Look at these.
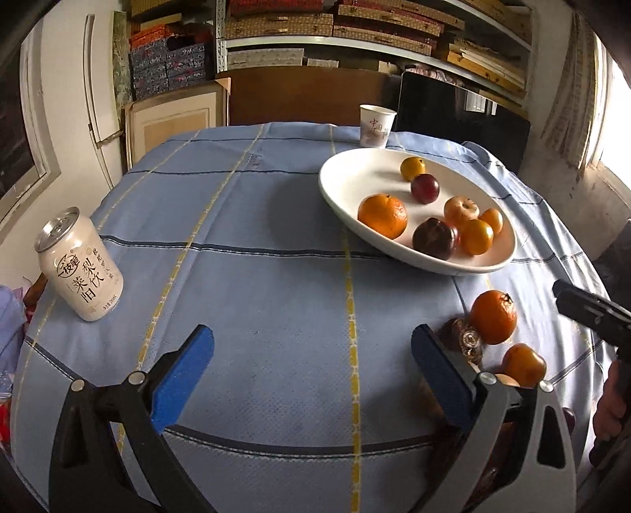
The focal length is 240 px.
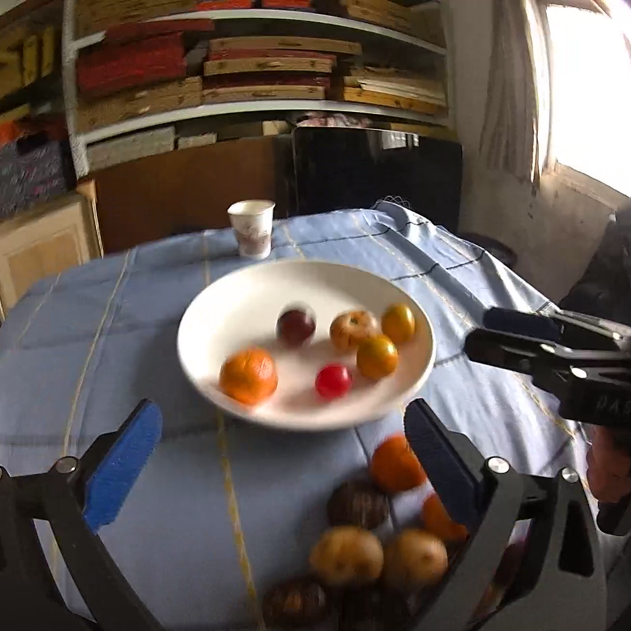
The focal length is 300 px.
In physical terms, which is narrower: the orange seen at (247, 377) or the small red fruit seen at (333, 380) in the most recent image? The small red fruit
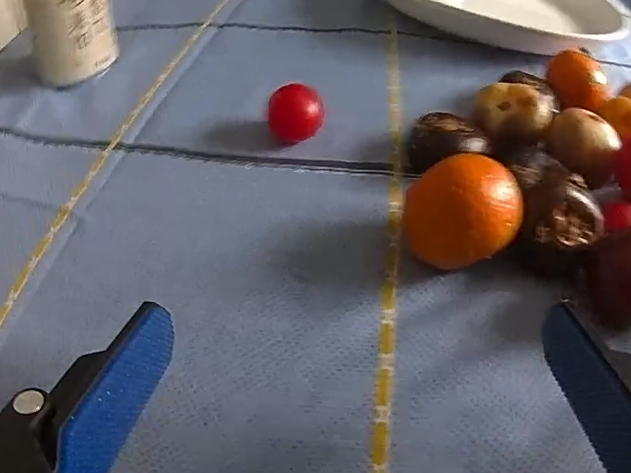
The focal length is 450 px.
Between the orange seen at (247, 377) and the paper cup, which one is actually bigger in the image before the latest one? The paper cup
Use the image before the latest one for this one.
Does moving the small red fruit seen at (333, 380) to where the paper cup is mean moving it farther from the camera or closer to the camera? Farther
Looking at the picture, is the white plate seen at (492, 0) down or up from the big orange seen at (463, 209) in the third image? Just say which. Up
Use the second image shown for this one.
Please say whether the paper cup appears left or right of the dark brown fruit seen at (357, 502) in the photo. Left
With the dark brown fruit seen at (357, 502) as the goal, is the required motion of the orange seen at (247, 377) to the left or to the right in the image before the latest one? Right
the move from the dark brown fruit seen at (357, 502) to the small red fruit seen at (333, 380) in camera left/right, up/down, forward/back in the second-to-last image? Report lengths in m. Left by 0.007m; up by 0.068m; forward by 0.074m
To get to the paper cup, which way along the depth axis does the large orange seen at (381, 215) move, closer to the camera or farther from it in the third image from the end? Farther
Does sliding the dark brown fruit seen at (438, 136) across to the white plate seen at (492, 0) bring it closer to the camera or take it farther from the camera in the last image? Farther
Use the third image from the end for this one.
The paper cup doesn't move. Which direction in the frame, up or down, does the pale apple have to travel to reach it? Up
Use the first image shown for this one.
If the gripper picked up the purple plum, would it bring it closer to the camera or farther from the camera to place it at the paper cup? Farther
